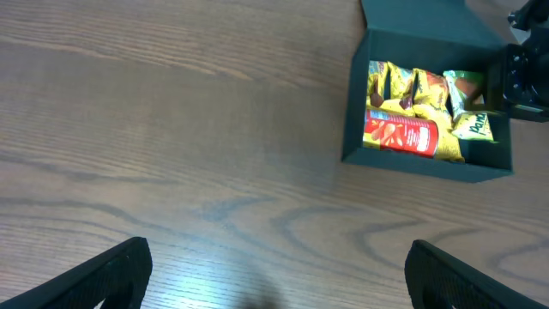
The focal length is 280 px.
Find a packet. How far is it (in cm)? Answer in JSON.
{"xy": [472, 129], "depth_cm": 37.7}
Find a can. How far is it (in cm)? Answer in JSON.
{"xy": [397, 133], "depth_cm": 36.0}
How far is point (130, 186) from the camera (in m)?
0.396
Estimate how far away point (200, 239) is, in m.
0.380
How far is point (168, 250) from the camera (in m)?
0.375
